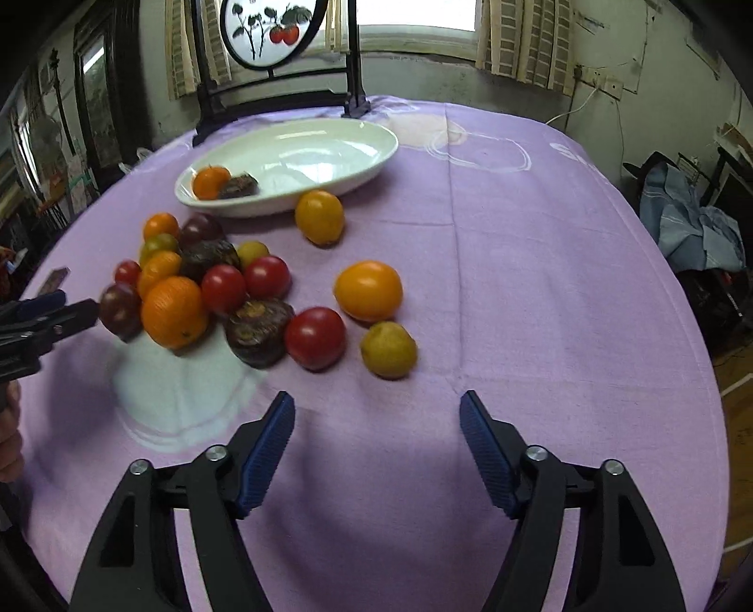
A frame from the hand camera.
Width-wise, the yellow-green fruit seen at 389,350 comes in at 2.8cm.
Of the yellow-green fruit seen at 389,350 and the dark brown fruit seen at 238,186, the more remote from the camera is the dark brown fruit.
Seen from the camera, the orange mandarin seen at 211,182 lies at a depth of 23.7cm.
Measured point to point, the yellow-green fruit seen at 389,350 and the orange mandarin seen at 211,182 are 25.5cm apart.
